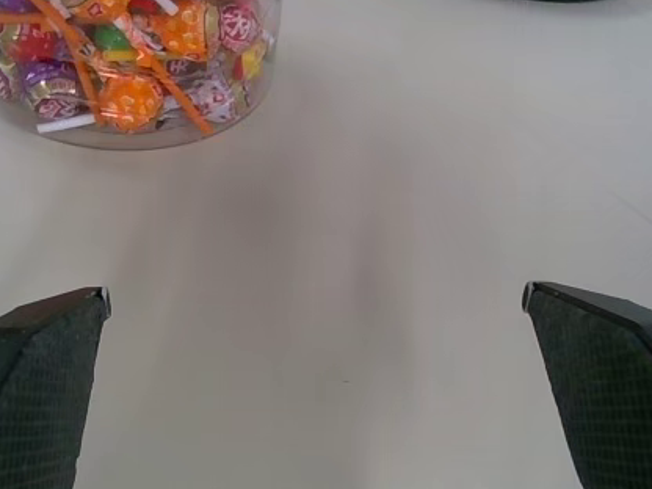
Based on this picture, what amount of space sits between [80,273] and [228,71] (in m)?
0.097

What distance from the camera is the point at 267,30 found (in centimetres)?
24.6

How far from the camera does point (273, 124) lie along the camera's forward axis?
0.916 feet

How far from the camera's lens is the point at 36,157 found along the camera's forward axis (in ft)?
0.797

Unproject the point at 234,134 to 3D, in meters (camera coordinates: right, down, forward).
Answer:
(-0.041, -0.049, 0.271)

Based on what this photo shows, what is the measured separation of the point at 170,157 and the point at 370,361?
0.400ft

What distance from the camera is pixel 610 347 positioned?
8.0 cm

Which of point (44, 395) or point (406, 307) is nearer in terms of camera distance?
point (44, 395)

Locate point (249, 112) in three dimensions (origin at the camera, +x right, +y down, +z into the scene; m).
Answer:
(-0.033, -0.057, 0.266)

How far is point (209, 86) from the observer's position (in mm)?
242

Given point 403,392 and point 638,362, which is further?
point 403,392

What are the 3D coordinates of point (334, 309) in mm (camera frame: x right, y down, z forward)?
(3, 22, 212)

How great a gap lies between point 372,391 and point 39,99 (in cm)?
16.3

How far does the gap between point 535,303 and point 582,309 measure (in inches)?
0.56

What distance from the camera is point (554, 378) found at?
0.320ft

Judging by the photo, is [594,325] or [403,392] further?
[403,392]

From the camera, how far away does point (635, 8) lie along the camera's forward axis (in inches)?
17.36

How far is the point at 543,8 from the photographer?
0.406 meters

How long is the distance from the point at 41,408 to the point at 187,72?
184 mm

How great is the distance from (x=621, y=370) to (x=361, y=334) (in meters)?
0.132

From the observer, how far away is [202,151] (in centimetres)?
26.0
